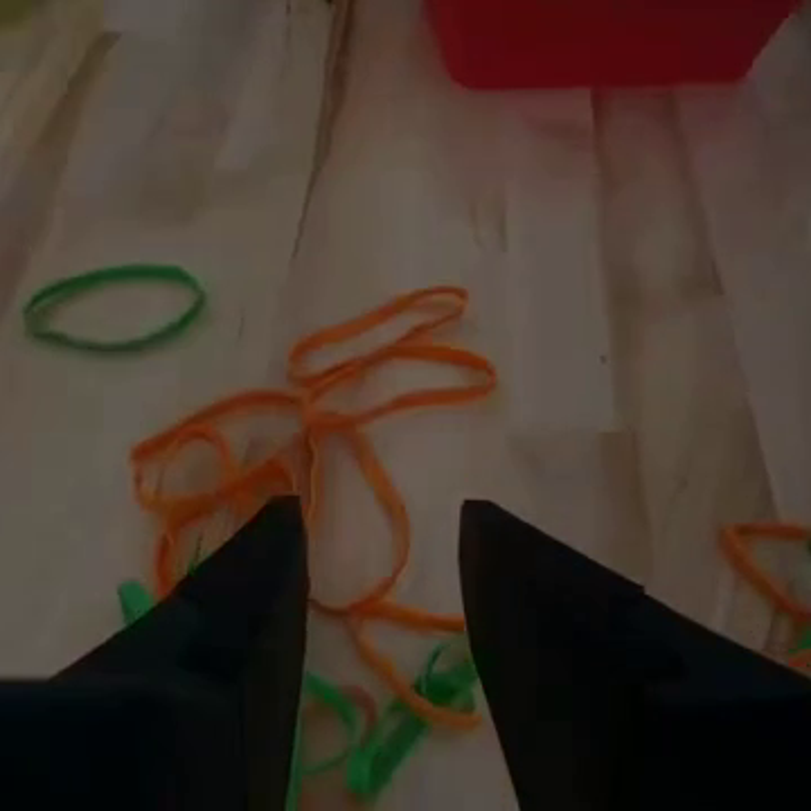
gap fingertips the red basket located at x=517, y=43 - 13.5 inches
